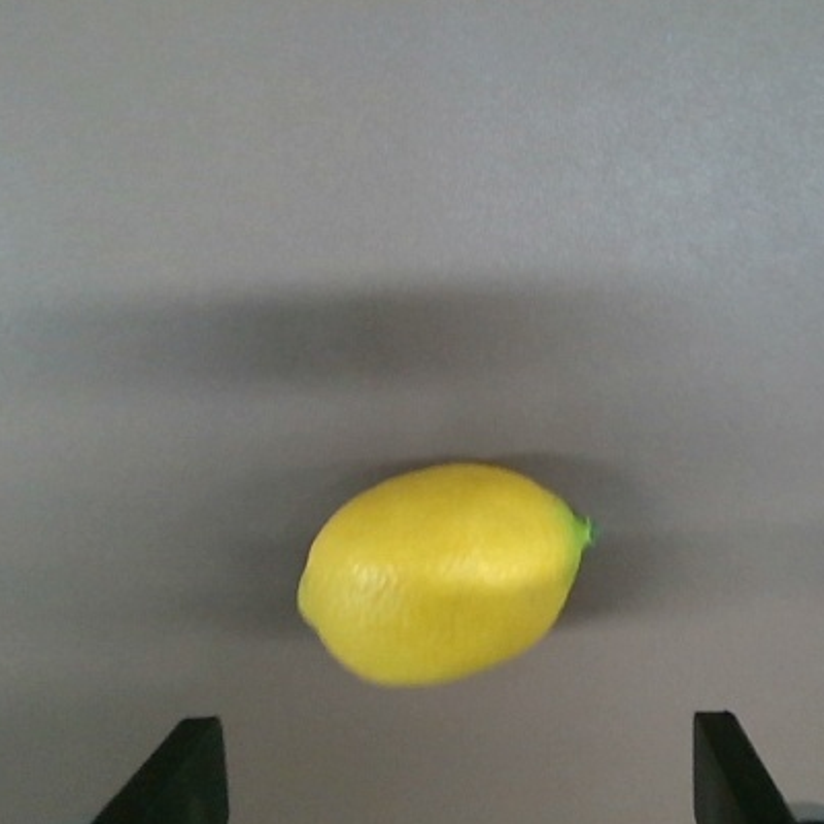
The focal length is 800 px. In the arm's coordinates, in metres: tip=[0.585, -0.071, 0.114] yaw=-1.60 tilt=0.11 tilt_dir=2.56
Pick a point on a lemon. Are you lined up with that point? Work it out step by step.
Lemon: pixel (441, 571)
Spot straight below the gripper: (485, 602)
Gap right in the image ≈ -0.011 m
Gap up in the image ≈ 0.010 m
Image right, in the arm's axes = (cos(yaw), sin(yaw)) = (cos(-1.60), sin(-1.60)) = (-0.029, -1.000)
Image up, in the arm's axes = (-sin(yaw), cos(yaw)) = (1.000, -0.029)
Move = gap right · image right + gap up · image up = -0.011 · (-0.029, -1.000) + 0.010 · (1.000, -0.029) = (0.010, 0.011) m
Target = tip + move = (0.585, -0.071) + (0.010, 0.011) = (0.595, -0.060) m
Distance to move = √(0.010² + 0.011²) = 0.015 m
Lined up (within 0.02 m)? 0.015 < 0.02, so yes
